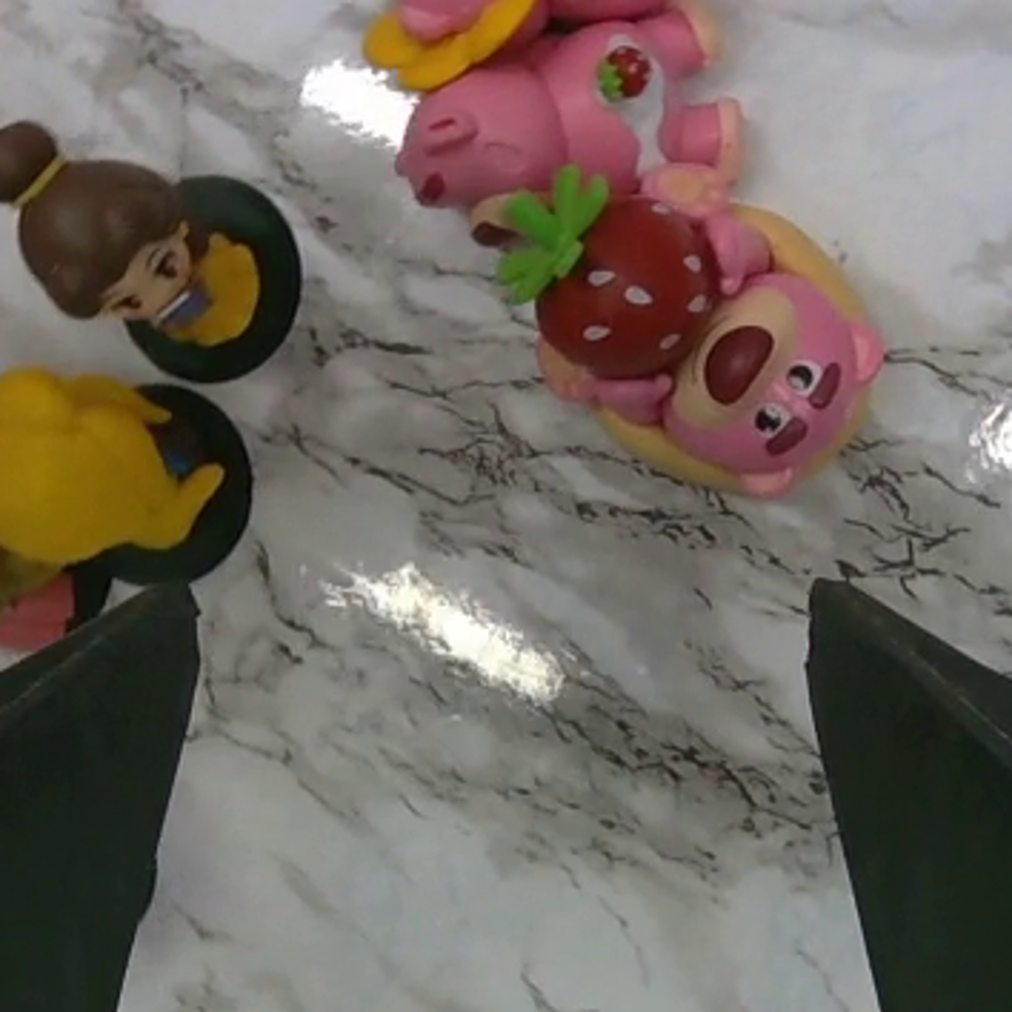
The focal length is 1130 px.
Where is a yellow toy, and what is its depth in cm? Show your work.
Location: (81, 470)
Opposite edges: (85, 559), (112, 381)
Span in the image = √((112 − 85)² + (559 − 381)²) = 180 px
Real span ≈ 3.5 cm
Distance = focal length × real span ÷ span in the image = 1130 × 3.5 ÷ 180 = 22.0 cm
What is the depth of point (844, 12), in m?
0.220
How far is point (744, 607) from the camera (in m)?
0.230
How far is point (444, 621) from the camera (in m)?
0.246
